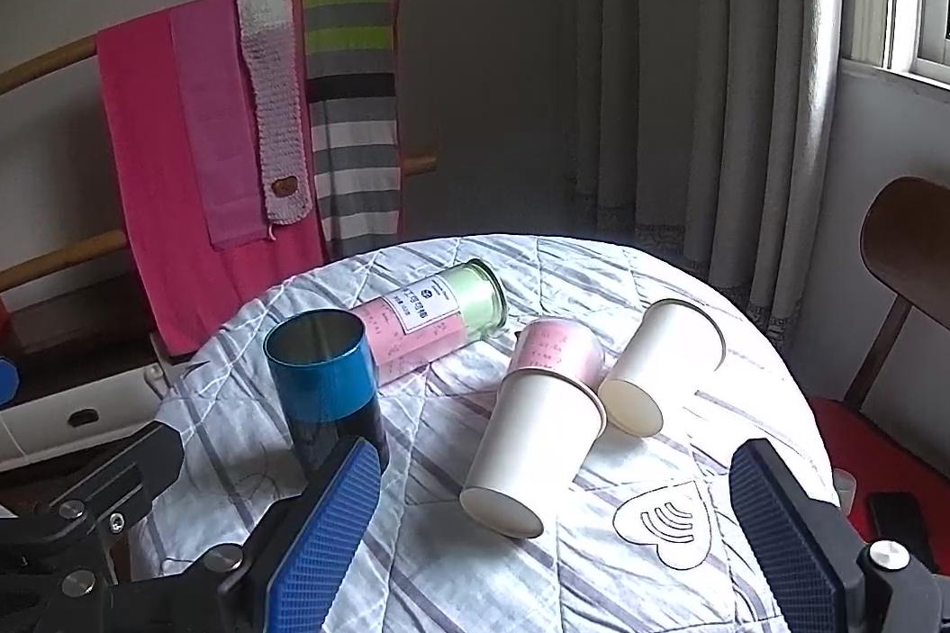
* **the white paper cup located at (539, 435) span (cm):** 9.9
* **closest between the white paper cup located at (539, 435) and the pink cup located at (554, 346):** white paper cup
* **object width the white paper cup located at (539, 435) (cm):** 5.8
